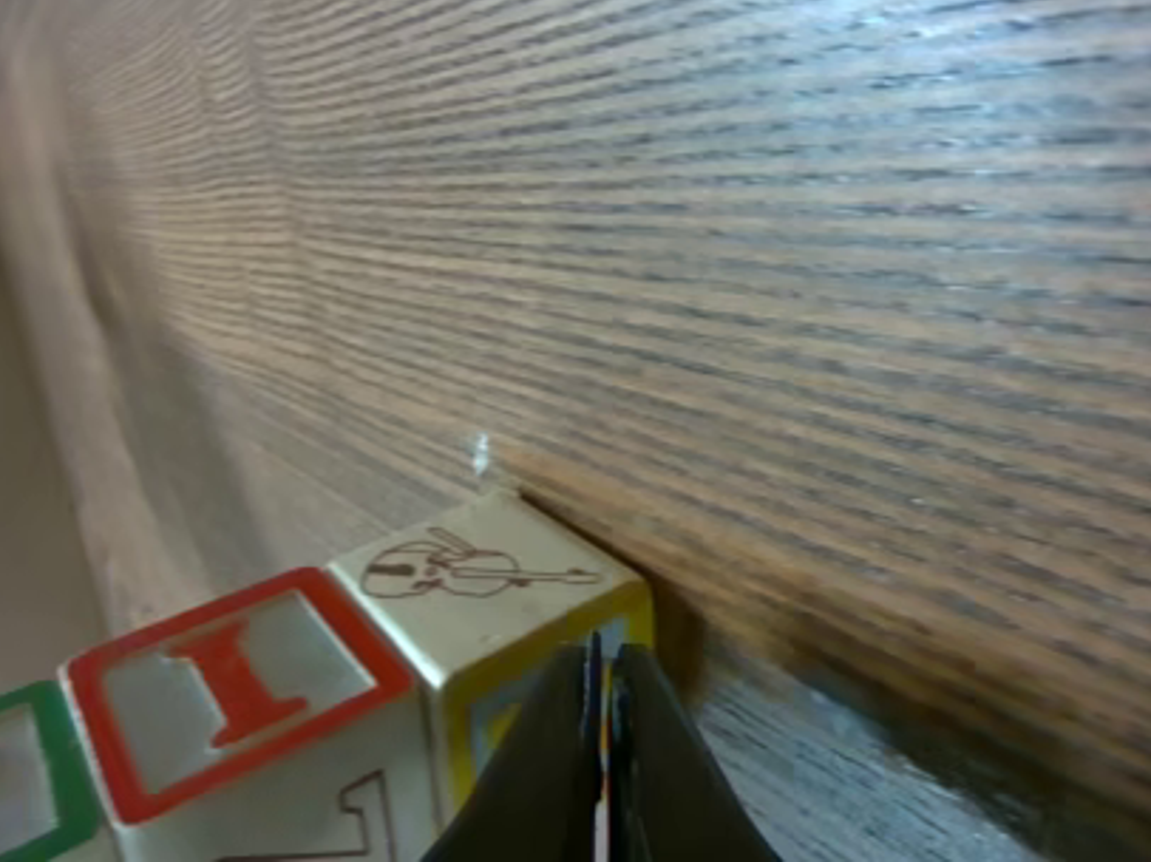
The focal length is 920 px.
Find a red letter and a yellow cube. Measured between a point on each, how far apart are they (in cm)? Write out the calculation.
Red letter: pixel (250, 707), depth ≈ 9.4 cm
Yellow cube: pixel (483, 588), depth ≈ 11.0 cm
Difference across the image ≈ 2.3 cm
Depth difference = 11.0 - 9.4 = 1.6 cm
Straight-line distance = √(difference across the image² + depth difference²) = √(2.3² + 1.6²) = 2.8 cm
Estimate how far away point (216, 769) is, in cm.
8.7
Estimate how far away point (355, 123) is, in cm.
14.6
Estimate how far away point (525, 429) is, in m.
0.13
